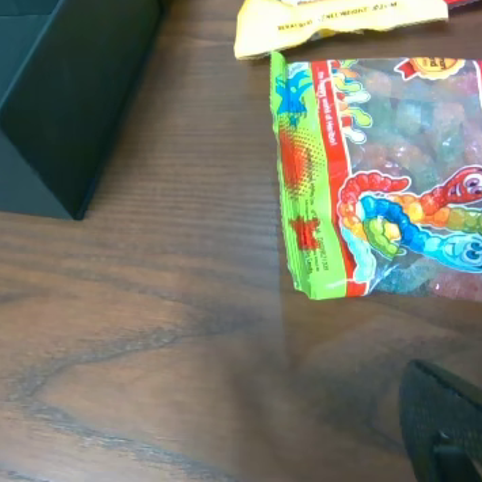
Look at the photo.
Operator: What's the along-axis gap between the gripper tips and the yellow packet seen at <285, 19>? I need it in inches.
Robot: 8.6
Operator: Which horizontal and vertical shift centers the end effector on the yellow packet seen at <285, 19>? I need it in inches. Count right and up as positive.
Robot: 2.5, 3.1
